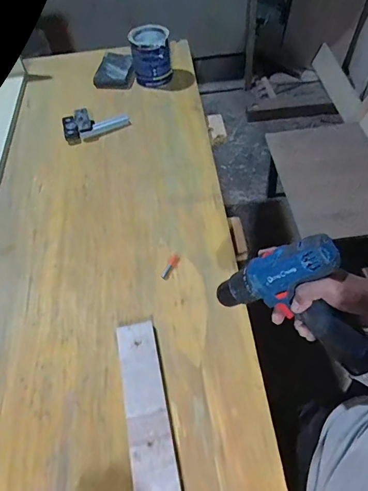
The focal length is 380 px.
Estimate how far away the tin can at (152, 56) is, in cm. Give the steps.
Endpoints: (146, 24), (158, 87)
Physical span ~ 17.8 cm
Span in the image = sqrt((158 - 146)**2 + (87 - 24)**2) = 64 px
Distance from the camera = focal length * physical span / span in the image = 380 * 17.8 / 64 = 105.7 cm
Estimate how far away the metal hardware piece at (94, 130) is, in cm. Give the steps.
Endpoints: (63, 131), (128, 116)
Physical span ~ 17.1 cm
Span in the image = sqrt((128 - 63)**2 + (131 - 116)**2) = 67 px
Distance from the camera = focal length * physical span / span in the image = 380 * 17.1 / 67 = 97.0 cm
